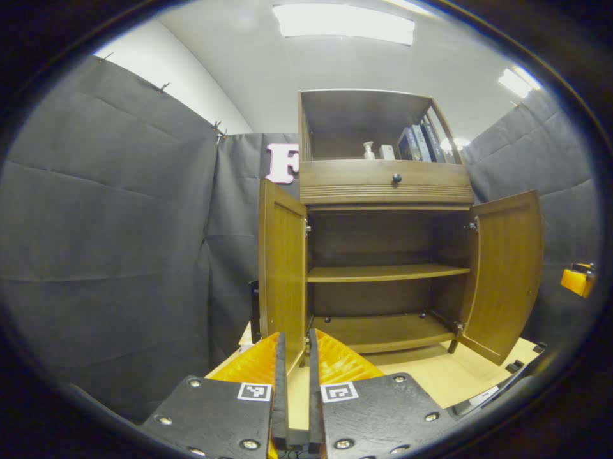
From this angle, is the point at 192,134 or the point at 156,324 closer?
the point at 156,324

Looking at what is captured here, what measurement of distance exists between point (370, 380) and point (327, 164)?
54.1 centimetres

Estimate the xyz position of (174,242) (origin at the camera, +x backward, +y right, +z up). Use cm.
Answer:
(-86.2, -65.3, -7.1)

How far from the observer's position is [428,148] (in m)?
0.612

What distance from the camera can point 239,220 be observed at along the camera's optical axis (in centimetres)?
113.4

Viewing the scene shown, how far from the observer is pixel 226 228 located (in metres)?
1.115

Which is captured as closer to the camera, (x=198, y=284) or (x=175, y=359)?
(x=175, y=359)

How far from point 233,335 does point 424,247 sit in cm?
117.8

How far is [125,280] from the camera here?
556 millimetres

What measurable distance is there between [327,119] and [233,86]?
204.9cm

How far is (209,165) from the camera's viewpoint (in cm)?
121.1

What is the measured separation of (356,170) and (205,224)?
955 mm

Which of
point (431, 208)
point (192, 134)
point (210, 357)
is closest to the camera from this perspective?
point (431, 208)

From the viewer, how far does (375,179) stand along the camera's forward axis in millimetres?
501

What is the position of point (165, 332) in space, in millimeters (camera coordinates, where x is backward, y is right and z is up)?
(-664, -646, -546)

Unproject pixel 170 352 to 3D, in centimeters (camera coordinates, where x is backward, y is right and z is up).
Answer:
(-63.5, -63.7, -67.1)

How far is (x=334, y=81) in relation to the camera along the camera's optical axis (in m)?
1.714

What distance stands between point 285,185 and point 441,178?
92.2 centimetres

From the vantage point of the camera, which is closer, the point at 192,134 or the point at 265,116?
the point at 192,134

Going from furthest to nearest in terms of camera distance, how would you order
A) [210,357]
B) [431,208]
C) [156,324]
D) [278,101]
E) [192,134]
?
[278,101], [192,134], [210,357], [156,324], [431,208]

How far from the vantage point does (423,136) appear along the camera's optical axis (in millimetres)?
623

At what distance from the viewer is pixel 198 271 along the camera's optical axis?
0.983 m

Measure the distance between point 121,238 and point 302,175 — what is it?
2.523ft
